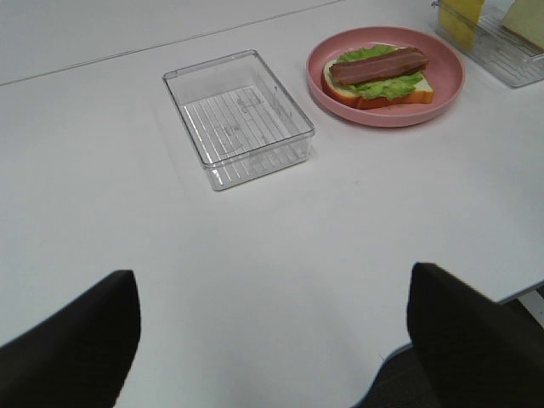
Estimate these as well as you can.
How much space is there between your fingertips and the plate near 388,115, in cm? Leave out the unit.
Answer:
43.3
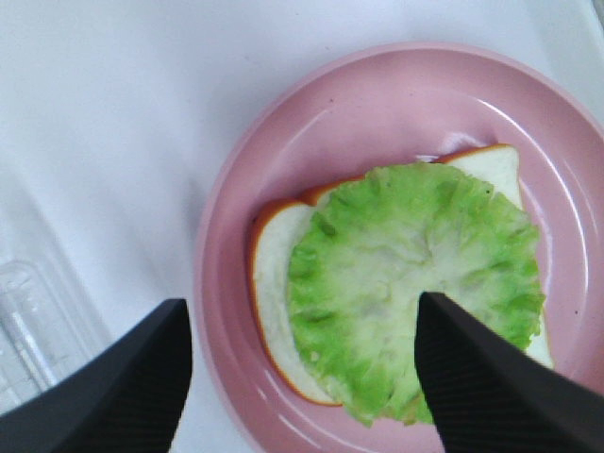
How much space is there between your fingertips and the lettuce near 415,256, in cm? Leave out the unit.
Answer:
9.7
